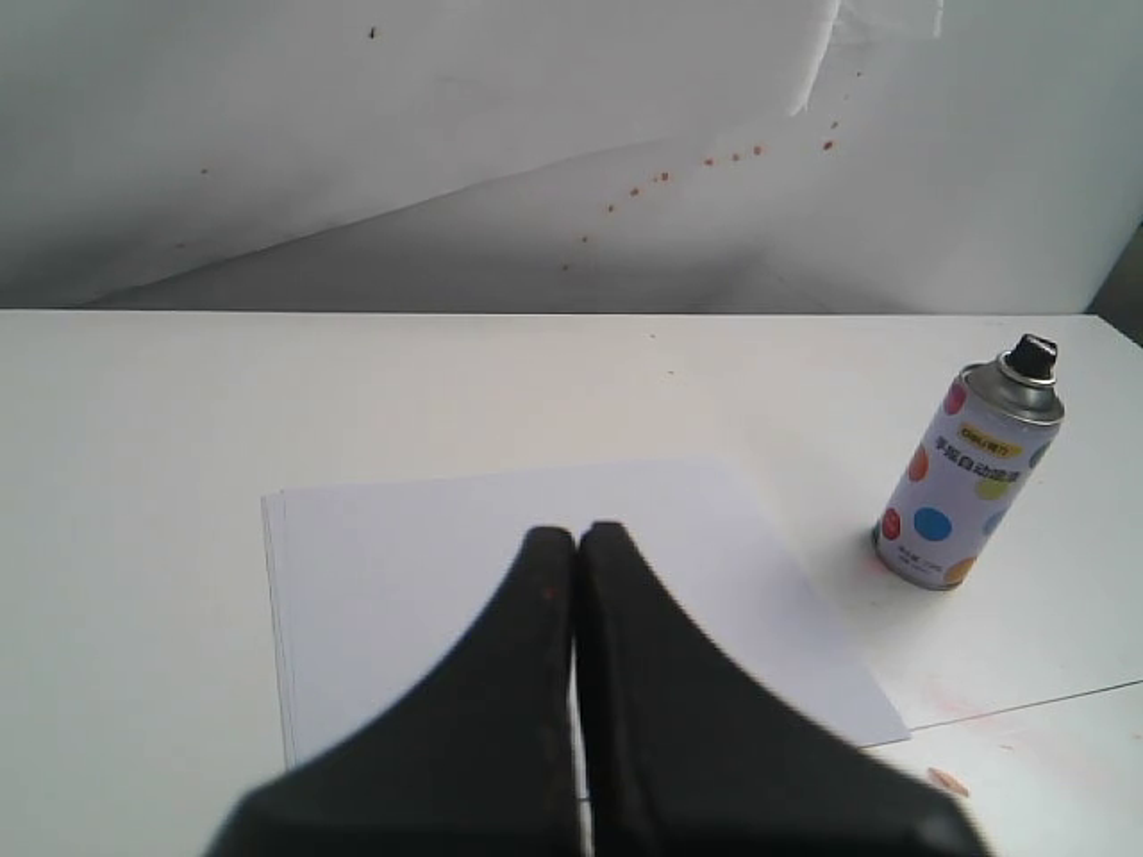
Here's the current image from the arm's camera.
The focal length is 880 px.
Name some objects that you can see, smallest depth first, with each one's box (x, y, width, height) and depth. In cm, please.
- white paper sheet: [264, 461, 643, 303]; 46.5 cm
- spray paint can: [873, 334, 191, 255]; 48.1 cm

